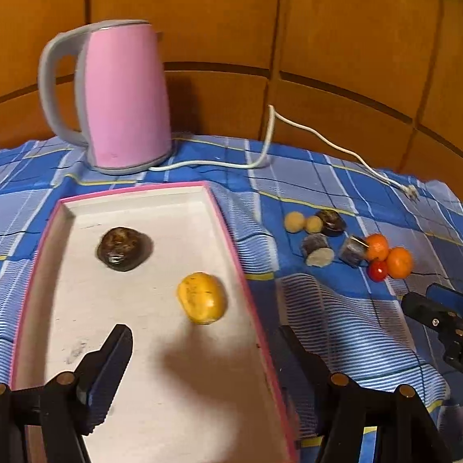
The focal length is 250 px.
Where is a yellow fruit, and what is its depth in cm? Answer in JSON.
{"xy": [200, 292], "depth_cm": 19.7}
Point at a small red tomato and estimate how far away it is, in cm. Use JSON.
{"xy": [377, 270], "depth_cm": 24.5}
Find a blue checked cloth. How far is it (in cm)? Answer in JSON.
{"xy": [351, 312], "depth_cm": 19.1}
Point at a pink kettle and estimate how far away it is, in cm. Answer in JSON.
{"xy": [121, 93], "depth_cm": 27.2}
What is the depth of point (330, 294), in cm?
20.5
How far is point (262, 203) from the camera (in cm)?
32.5
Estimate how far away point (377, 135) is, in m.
0.432
